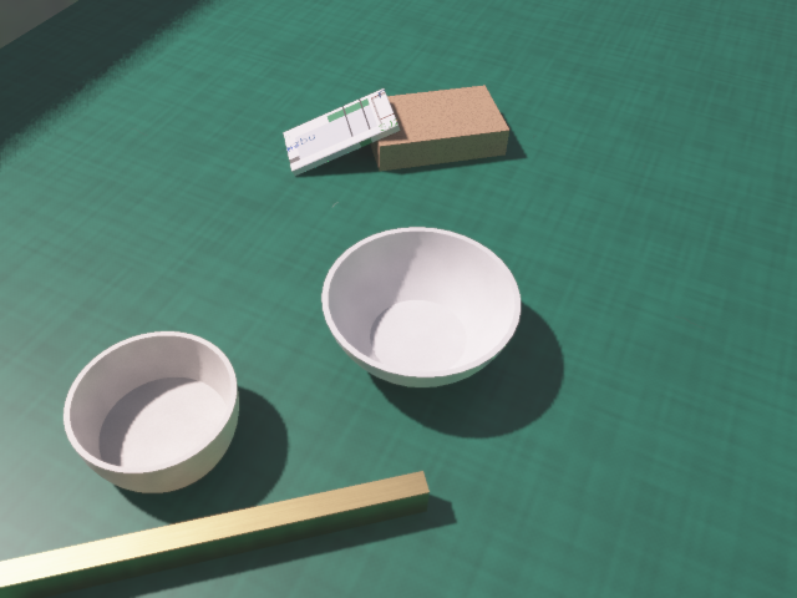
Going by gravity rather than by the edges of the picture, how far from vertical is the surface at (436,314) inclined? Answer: 89 degrees
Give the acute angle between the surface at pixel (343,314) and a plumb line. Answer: 30 degrees
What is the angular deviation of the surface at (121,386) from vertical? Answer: 18 degrees
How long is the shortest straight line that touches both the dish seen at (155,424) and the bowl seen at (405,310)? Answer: 2 inches
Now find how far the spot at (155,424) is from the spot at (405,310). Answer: 6 inches
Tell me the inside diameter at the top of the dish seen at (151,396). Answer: 3 inches
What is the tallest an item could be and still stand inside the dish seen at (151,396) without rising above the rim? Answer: 1 inch
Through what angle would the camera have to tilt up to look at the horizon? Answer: 49 degrees
